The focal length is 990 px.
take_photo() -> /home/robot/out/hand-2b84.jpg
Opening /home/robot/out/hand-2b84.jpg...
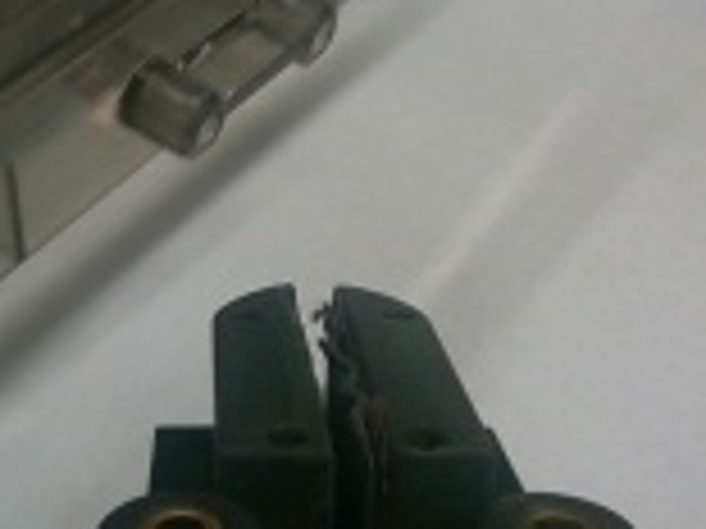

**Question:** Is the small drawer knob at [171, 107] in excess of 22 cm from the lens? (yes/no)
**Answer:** no

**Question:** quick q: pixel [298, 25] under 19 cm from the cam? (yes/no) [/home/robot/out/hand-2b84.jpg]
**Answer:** yes

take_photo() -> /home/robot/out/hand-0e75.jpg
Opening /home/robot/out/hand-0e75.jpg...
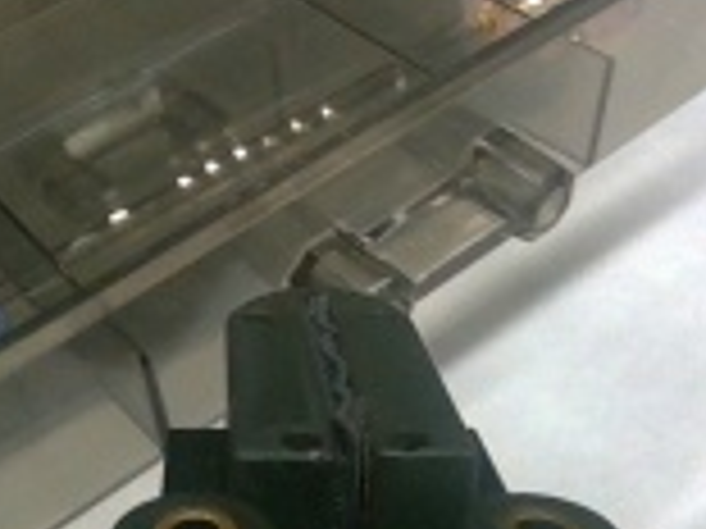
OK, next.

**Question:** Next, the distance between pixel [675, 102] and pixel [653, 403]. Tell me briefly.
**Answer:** distance from pixel [675, 102] to pixel [653, 403] is roughly 7 cm

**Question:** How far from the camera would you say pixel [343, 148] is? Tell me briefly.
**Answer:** In this image, the depth of pixel [343, 148] is roughly 10 cm.

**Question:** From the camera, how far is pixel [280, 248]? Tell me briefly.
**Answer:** The camera sees pixel [280, 248] at a depth of 9 cm.

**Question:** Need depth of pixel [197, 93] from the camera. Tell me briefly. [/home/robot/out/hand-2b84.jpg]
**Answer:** The camera is separated from pixel [197, 93] by 13 cm.

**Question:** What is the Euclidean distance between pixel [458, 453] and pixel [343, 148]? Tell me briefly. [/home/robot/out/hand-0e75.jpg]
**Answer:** The actual distance between pixel [458, 453] and pixel [343, 148] is close to 4 cm.

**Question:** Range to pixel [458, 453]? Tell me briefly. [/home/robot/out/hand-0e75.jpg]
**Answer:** Pixel [458, 453] is at a depth of 8 cm.

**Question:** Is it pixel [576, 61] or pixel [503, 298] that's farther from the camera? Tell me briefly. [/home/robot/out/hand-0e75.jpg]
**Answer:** Seen from the camera, of pixel [576, 61] and pixel [503, 298] the further one is pixel [503, 298].

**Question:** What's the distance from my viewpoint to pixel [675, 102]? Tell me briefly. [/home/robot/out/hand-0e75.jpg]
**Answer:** Pixel [675, 102] appears at a camera distance of 15 cm.

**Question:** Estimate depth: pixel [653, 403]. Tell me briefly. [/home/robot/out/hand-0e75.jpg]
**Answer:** Measured from the camera, pixel [653, 403] is 20 cm away.

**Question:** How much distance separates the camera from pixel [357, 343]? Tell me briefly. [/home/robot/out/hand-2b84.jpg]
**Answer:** Measured from the camera, pixel [357, 343] is 10 cm away.

